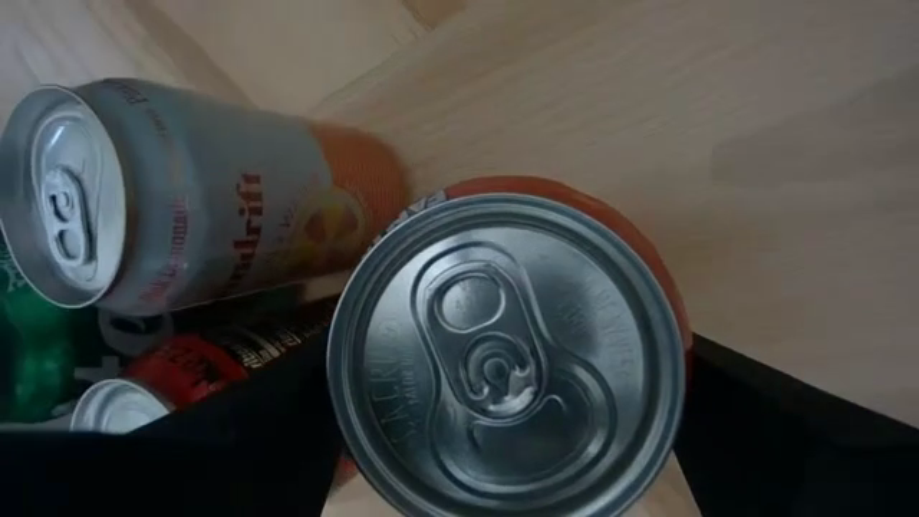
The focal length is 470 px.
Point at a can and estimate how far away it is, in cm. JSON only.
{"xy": [187, 200], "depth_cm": 11.8}
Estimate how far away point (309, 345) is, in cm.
8.9
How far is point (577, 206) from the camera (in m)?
0.075
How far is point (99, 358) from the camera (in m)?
0.157
